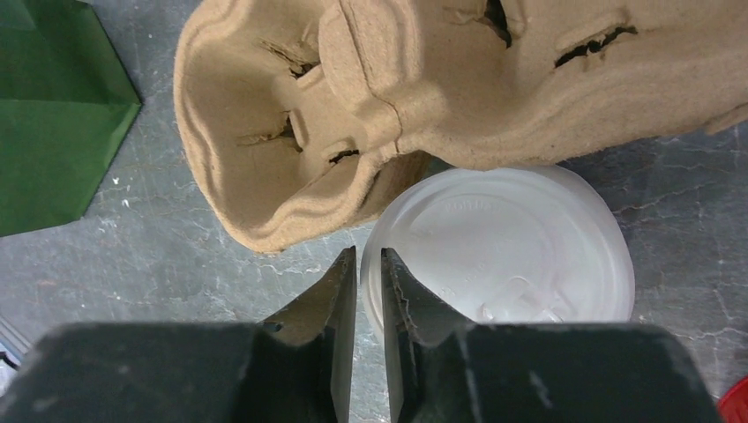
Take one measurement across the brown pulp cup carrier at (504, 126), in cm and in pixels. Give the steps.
Physical size ≈ 18.9 cm
Edges: (178, 126), (729, 126)
Size in pixels = 729 - 178 = 551 px
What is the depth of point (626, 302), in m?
0.118
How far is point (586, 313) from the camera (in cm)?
12.4
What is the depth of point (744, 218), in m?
0.139
